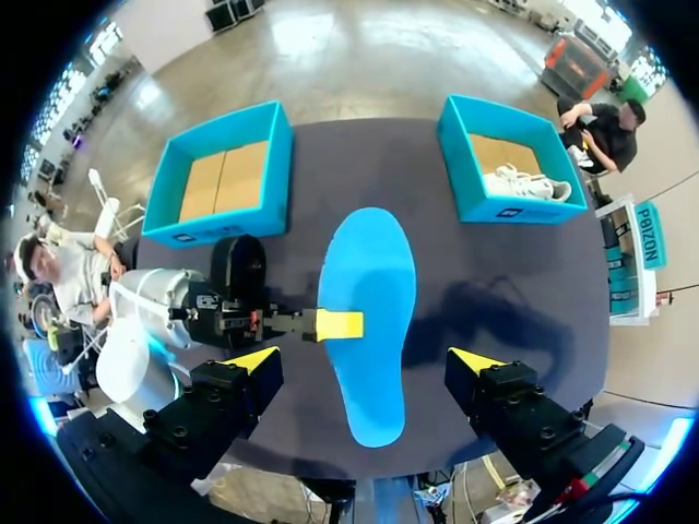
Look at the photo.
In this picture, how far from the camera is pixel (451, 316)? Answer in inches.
around 18.7in
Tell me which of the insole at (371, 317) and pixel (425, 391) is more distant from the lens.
pixel (425, 391)
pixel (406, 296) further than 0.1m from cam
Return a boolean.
true
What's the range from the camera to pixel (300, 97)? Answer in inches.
around 59.5in
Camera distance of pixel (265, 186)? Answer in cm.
around 37.5cm
